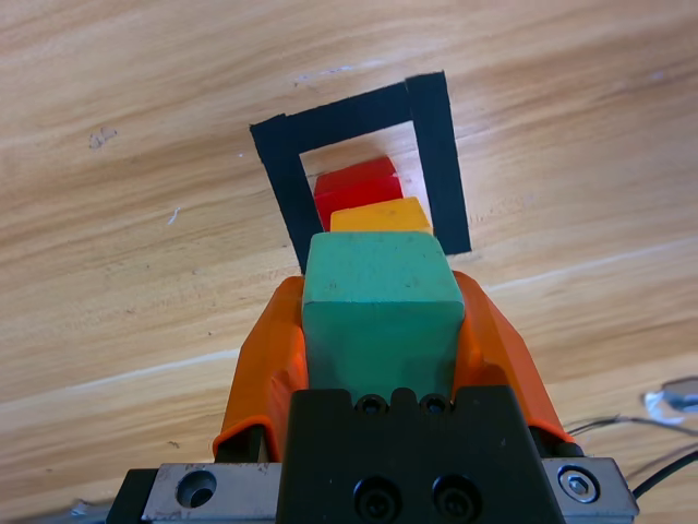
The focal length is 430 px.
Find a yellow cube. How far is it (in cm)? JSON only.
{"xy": [381, 216], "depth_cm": 18.0}
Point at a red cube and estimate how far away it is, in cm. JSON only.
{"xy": [354, 183], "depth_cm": 19.9}
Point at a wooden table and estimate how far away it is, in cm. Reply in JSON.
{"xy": [132, 164], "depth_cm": 23.0}
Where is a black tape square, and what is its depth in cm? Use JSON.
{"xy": [436, 143], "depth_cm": 22.8}
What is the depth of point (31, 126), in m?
0.220
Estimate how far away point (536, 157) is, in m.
0.233
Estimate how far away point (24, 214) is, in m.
0.240
